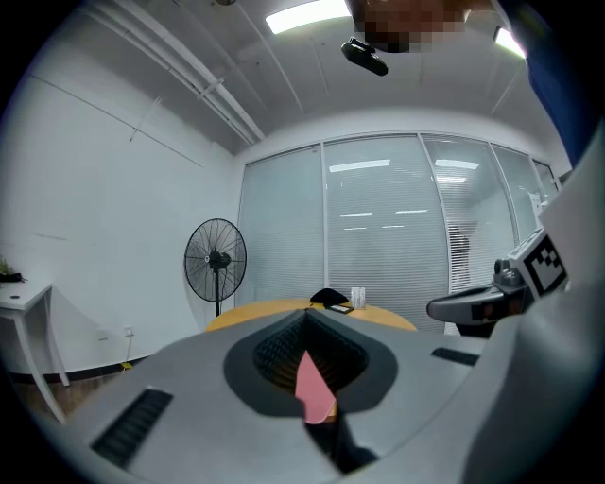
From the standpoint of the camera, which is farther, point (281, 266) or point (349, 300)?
point (281, 266)

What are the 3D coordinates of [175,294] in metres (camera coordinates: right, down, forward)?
(-1.181, 0.496, 1.035)

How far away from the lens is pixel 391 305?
97.3cm

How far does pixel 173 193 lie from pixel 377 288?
2014 millimetres

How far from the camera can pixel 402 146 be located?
108.1cm

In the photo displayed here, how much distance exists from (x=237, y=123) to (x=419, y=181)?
2056 millimetres

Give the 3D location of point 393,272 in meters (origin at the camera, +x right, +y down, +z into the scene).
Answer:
(0.736, 0.248, 1.008)

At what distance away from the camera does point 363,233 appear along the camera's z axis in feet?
3.71

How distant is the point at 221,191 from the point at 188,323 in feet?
5.13

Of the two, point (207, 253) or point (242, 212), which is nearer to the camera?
point (207, 253)

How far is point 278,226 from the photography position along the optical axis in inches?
55.65

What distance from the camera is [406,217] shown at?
1.02m

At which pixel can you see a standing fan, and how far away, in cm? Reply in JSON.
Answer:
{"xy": [217, 259], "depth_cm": 117.1}

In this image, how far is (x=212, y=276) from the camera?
117.4 cm

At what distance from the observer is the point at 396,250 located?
1.02 metres

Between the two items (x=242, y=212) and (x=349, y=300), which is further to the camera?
(x=242, y=212)

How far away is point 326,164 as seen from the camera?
1324 millimetres

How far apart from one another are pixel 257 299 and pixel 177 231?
1.05 metres
